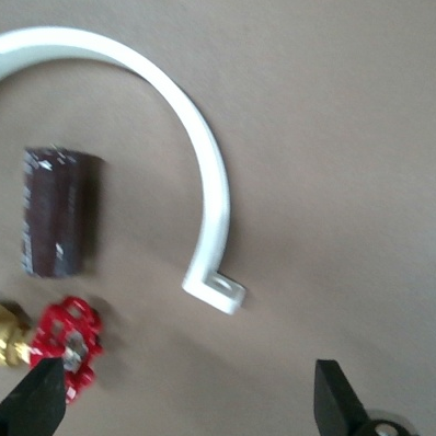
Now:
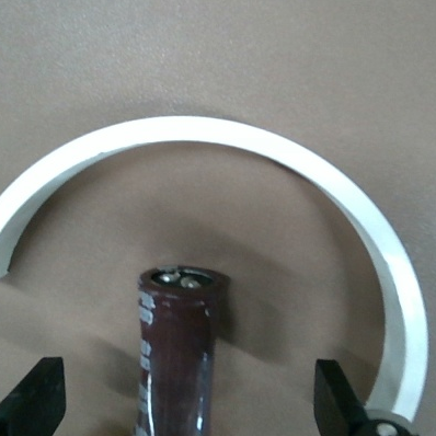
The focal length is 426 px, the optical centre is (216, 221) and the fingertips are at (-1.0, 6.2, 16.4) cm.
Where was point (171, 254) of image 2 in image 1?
[64, 143]
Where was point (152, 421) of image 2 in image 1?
[31, 249]
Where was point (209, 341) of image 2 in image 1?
[72, 190]
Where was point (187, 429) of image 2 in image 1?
[55, 255]
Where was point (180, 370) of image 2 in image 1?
[50, 210]
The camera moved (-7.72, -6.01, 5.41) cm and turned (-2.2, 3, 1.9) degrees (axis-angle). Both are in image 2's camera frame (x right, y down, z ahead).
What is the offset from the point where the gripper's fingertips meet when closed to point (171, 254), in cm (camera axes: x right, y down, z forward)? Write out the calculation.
Match in image 1: (64, 143)
Lens distortion: small
Corrected for the turn = (64, 143) rotated by (2.2, -3, -1.9) degrees = (34, 130)
Shift in x = 34 - 171 = -137 px
Pixels from centre = 34 - 216 = -182 px
Depth = (focal length × move right - pixels from centre × move ahead) / shift = (426 × (-7.72) - (-182) × 5.41) / (-137) = (-3288.72 - (-984.62)) / (-137) = -2304.1 / (-137) = 16.8 cm
Right of the camera = (x - centre x) × depth / focal length = (171 - 216) × 16.8 / 426 = -1.8 cm
Down from the camera = (y - centre y) × depth / focal length = (254 - 221) × 16.8 / 426 = 1.3 cm
Offset = (right, down, depth) - fingertips = (-1.8, 1.3, 16.8) - (-1.0, 6.2, 16.4) = (-0.8, -4.9, 0.4) cm
If I closed now, would that point be between the fingertips? no
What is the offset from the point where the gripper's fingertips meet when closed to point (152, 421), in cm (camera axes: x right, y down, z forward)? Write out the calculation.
Match in image 1: (31, 249)
Lens distortion: small
Corrected for the turn = (31, 249) rotated by (2.2, -3, -1.9) degrees = (5, 240)
Shift in y = 240 - 421 = -181 px
Pixels from centre = 240 - 221 = 19 px
Depth = (focal length × move down - pixels from centre × move ahead) / shift = (426 × (-6.01) - 19 × 5.41) / (-181) = (-2560.26 - 102.79) / (-181) = -2663.05 / (-181) = 14.7 cm
Right of the camera = (x - centre x) × depth / focal length = (152 - 216) × 14.7 / 426 = -2.2 cm
Down from the camera = (y - centre y) × depth / focal length = (421 - 221) × 14.7 / 426 = 6.9 cm
Offset = (right, down, depth) - fingertips = (-2.2, 6.9, 14.7) - (-1.0, 6.2, 16.4) = (-1.2, 0.7, -1.7) cm
If I closed now, would that point be between the fingertips? yes
